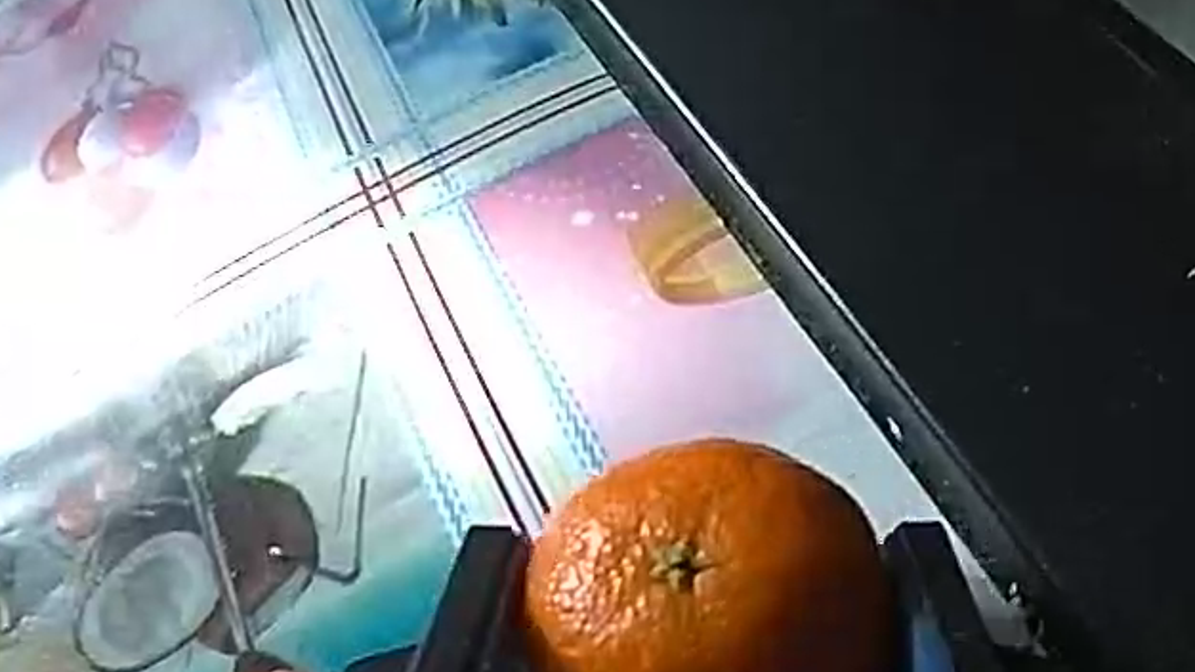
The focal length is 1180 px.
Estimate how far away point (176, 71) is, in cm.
22.2
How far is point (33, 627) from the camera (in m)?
0.148
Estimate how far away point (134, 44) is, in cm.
23.4
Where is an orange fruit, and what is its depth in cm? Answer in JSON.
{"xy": [705, 598], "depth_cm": 10.1}
